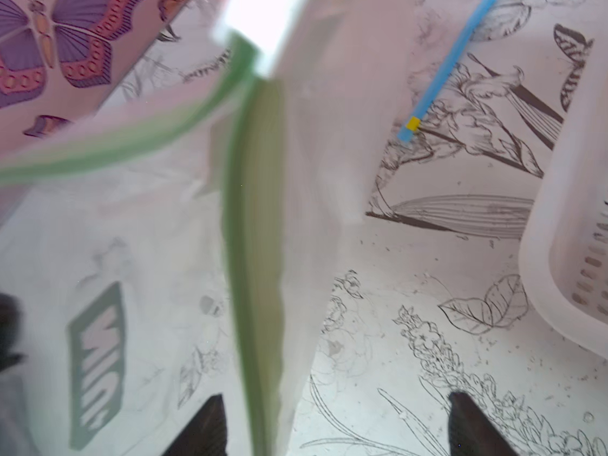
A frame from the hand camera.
Q: Now find how far the surface at <387, 439> is from the surface at <524, 92>. (Unit: meters) Leave out the unit.
A: 0.305
Q: What's the camera's distance to the surface at <529, 406> in meters? Leave out the unit.
A: 0.246
Q: Tell me the distance from the camera to the surface at <294, 423>. (Unit: meters) Leave out the unit.
A: 0.297
Q: how far away is the surface at <294, 423> from the surface at <529, 406>
(Unit: meters) Leave out the unit.
A: 0.173
Q: need distance the surface at <541, 4> to the surface at <359, 266>
(Unit: meters) Leave out the unit.
A: 0.317
Q: Distance of the surface at <524, 92> from the lens in meters? Leave out the unit.
A: 0.322
